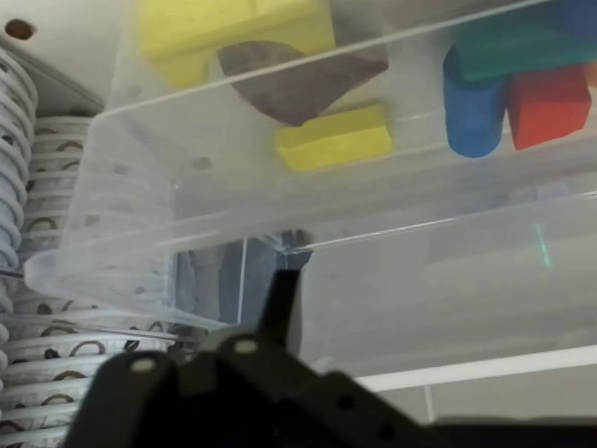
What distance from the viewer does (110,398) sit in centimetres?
10.2

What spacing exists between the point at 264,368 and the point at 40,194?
0.20m

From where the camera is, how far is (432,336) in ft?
0.98

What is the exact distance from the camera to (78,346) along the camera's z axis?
10.17 inches

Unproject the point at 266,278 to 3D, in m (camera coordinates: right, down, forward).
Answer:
(-0.017, 0.029, 0.307)

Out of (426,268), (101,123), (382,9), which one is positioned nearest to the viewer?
(101,123)

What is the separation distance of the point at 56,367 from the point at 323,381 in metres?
0.19

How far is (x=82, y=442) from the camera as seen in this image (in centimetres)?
9.2

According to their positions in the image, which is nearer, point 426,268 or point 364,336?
point 364,336

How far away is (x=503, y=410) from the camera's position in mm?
467

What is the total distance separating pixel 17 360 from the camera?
254 millimetres

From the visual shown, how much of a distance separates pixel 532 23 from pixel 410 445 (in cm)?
19.0

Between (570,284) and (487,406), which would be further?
(487,406)

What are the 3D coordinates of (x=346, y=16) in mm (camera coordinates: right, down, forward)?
(18, -77, 213)

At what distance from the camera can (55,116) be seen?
0.949 feet

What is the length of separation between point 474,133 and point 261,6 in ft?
0.45

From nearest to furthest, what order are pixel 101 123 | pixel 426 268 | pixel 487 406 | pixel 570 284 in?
pixel 101 123, pixel 570 284, pixel 426 268, pixel 487 406

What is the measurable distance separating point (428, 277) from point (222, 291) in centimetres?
14.4

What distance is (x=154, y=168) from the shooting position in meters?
0.21

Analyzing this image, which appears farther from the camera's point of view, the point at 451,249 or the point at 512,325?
the point at 451,249

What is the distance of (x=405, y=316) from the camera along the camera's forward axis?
0.32 m

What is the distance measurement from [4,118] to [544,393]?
436 millimetres

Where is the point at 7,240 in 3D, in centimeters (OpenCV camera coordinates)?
(-11.0, 0.6, 22.8)
